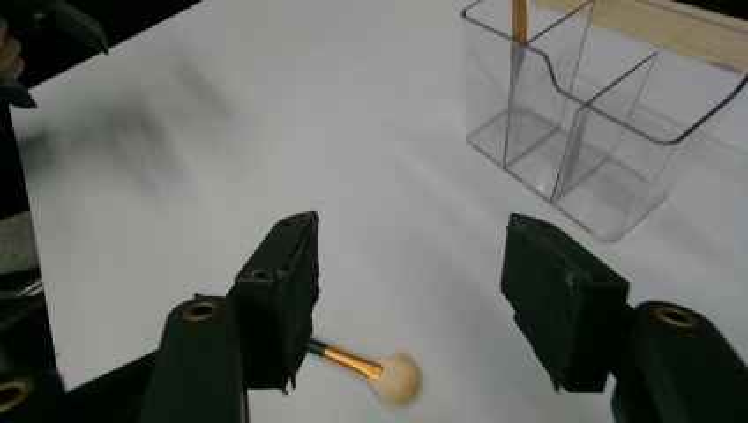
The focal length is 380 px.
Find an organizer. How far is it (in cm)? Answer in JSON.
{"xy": [590, 104], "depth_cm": 18.7}
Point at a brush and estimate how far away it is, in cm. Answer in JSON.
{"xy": [394, 374], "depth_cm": 20.8}
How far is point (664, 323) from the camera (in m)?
0.063
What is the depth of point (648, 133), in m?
0.227
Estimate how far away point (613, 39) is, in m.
0.258
